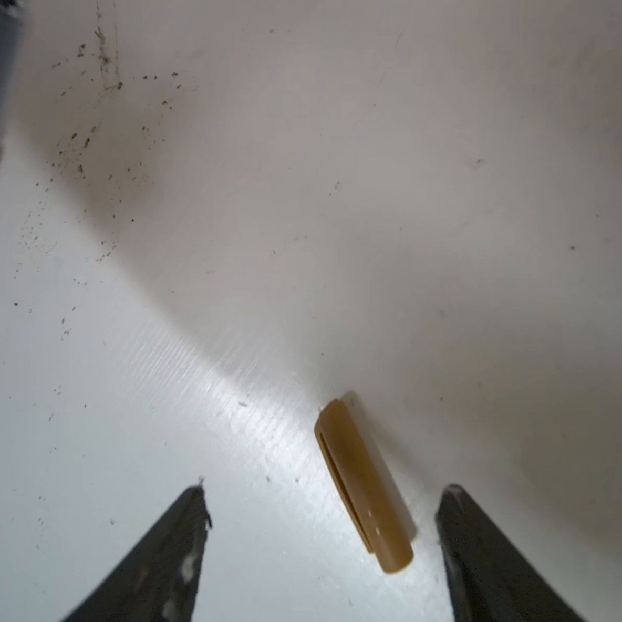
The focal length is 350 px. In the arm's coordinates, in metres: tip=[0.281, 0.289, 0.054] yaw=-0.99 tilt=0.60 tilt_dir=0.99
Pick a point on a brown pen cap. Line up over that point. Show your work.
Brown pen cap: pixel (342, 445)
Spot straight below the gripper: (347, 461)
Offset right in the image ≈ -0.002 m
Offset up in the image ≈ 0.006 m
Image right, in the arm's axes = (cos(yaw), sin(yaw)) = (cos(-0.99), sin(-0.99)) = (0.549, -0.836)
Image up, in the arm's axes = (-sin(yaw), cos(yaw)) = (0.836, 0.549)
Move = offset right × image right + offset up × image up = -0.002 × (0.549, -0.836) + 0.006 × (0.836, 0.549) = (0.004, 0.005) m
New position = tip + move = (0.281, 0.289) + (0.004, 0.005) = (0.285, 0.294) m
Distance to move = √(0.004² + 0.005²) = 0.006 m
Lined up to begin with (within 0.02 m)? 0.006 < 0.02, so yes
